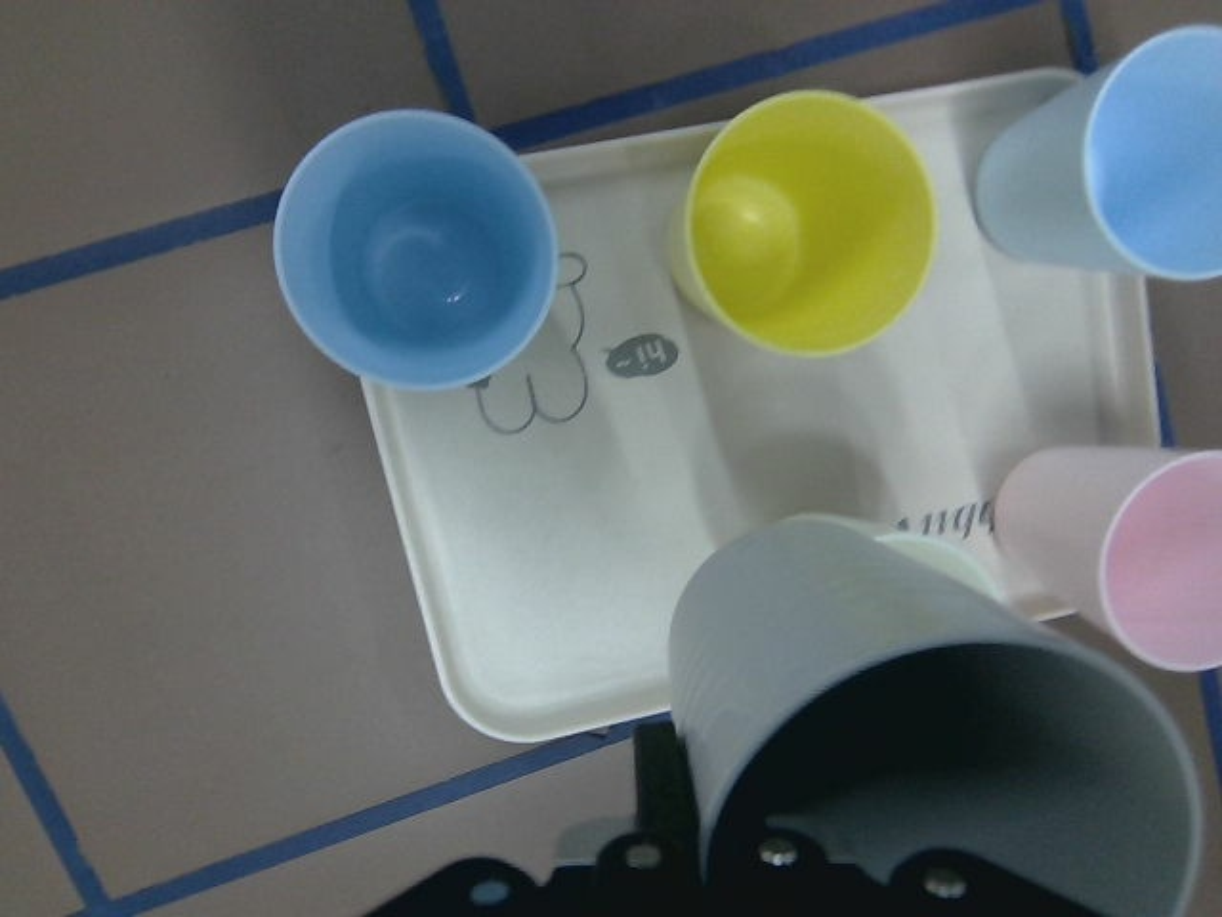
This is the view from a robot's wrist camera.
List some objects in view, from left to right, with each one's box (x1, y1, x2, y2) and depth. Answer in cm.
blue cup: [273, 109, 558, 390]; 31.7 cm
white tray: [365, 69, 1159, 741]; 34.2 cm
yellow cup: [668, 90, 938, 355]; 31.8 cm
blue cup: [976, 25, 1222, 281]; 32.8 cm
pink cup: [995, 447, 1222, 671]; 33.4 cm

